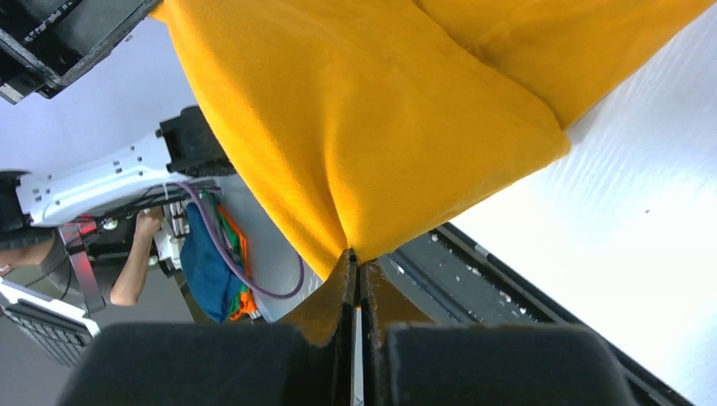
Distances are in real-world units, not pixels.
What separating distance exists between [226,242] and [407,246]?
0.537 metres

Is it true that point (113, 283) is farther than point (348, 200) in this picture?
Yes

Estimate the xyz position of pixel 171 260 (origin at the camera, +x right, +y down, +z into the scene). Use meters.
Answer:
(-0.779, 0.219, 1.485)

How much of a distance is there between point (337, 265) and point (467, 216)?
224 millimetres

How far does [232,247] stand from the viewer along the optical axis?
2.595 ft

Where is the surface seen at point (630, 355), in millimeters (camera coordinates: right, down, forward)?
(179, 99, 241)

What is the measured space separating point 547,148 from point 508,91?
44mm

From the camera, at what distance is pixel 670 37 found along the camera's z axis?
0.185 meters

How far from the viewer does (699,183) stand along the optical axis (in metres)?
0.192

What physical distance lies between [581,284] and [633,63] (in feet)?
0.474

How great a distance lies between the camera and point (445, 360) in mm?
31

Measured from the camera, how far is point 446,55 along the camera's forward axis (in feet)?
0.789

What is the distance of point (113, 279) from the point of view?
4.317ft

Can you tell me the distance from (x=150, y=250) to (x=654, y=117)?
1504 millimetres

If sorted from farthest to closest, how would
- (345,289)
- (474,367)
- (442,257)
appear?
(442,257) → (345,289) → (474,367)

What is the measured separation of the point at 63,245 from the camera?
685mm

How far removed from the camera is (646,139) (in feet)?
0.673

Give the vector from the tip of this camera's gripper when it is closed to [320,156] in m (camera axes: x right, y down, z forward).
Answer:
(-0.017, -0.040, 0.009)

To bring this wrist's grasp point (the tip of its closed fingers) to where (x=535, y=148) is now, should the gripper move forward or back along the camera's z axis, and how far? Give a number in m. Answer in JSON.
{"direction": "forward", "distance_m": 0.061}

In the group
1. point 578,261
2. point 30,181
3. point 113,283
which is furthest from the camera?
point 113,283

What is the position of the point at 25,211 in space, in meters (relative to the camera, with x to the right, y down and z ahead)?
(-0.416, 0.005, 0.448)

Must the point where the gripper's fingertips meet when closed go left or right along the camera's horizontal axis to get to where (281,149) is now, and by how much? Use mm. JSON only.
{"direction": "left", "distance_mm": 34}

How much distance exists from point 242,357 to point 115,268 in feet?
5.113

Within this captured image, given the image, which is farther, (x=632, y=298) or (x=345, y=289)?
(x=632, y=298)

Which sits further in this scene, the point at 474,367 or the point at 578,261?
the point at 578,261

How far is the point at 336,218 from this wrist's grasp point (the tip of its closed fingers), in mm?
17

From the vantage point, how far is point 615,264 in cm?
23.4
